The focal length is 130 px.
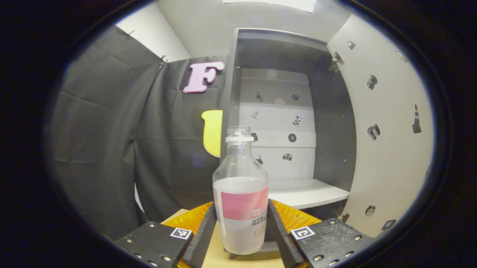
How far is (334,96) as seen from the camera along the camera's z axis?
0.39 meters

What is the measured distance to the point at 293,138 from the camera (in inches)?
22.46

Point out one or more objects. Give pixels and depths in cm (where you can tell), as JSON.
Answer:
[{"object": "cabinet door", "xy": [387, 127]}, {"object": "bottle", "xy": [241, 191], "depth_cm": 10.0}, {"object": "white shelf", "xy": [302, 193], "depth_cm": 34.2}]

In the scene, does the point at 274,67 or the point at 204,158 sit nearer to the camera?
the point at 274,67

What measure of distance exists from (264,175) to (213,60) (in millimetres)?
1290

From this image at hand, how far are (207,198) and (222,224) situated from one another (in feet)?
2.65

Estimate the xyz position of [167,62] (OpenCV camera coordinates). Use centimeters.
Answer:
(-80.5, -93.7, 108.6)

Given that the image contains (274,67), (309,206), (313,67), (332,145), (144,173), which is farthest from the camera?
(144,173)

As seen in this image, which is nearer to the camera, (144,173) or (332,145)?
(332,145)

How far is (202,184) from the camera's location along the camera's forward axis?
2.572ft

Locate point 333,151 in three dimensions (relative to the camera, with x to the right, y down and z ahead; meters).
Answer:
(0.372, 0.073, 0.397)

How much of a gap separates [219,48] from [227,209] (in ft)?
10.26

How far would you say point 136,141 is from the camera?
2.693 ft

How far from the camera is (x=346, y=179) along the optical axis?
0.960 feet

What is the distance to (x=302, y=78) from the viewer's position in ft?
2.08

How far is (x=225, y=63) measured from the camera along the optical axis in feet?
3.34

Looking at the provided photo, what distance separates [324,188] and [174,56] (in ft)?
9.54

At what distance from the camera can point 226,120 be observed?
0.28 m
